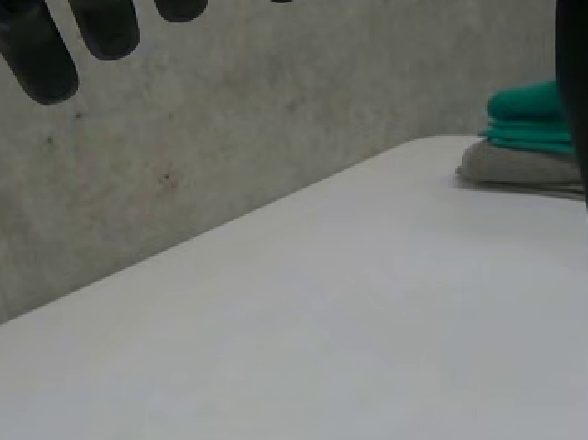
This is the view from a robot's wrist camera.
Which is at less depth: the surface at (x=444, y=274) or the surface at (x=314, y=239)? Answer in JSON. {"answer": "surface at (x=444, y=274)"}
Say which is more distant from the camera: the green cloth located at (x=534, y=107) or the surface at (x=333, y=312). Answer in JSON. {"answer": "green cloth located at (x=534, y=107)"}
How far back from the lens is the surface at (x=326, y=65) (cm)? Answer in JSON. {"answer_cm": 87.3}
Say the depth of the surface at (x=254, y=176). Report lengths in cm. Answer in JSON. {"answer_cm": 81.6}
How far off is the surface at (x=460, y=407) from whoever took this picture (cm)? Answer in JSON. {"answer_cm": 34.9}
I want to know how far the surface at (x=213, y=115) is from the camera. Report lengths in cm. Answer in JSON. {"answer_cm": 76.7}
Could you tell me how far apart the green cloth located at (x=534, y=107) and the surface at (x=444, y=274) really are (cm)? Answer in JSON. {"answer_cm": 23.3}
